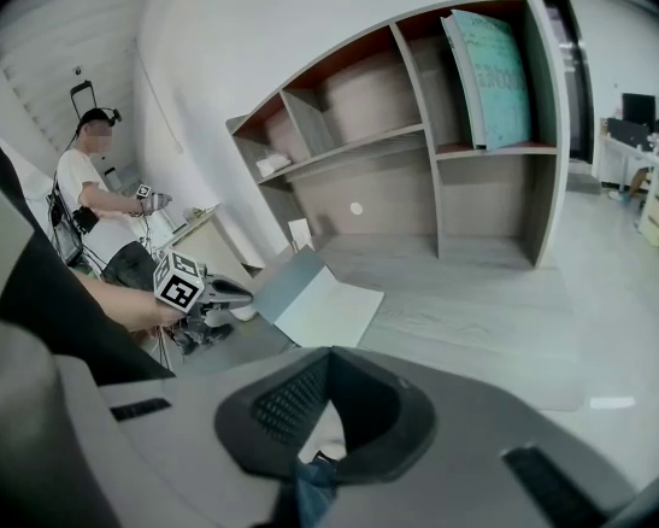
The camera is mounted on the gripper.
1. what's the real distance the spot at pixel (301, 274) to the spot at pixel (180, 180)
Report lengths in cm. Roughly is fine. Leave out the unit.
196
2. what's the real distance the spot at pixel (463, 123) to the spot at pixel (458, 276)
Report lengths in cm. Roughly is fine. Leave out the unit.
38
3. what's the real distance the spot at pixel (463, 193) to the spot at pixel (424, 166)
Report lengths in cm. Roughly is fine. Leave out the unit.
13
4. Where along the depth axis is the spot at pixel (424, 166), counting from the camera? Report lengths in cm. Roughly is fine. Leave out the unit.
43
5. The spot at pixel (180, 180) — depth? Report lengths in cm. Roughly is fine. Leave out the unit.
145
6. How far is the spot at pixel (458, 276) from where the picture was taken? Report lengths in cm. Roughly is fine. Leave out the unit.
39
7. Could you estimate how far the spot at pixel (318, 125) is from the camera? Report lengths in cm. Roughly is fine. Leave out the unit.
46
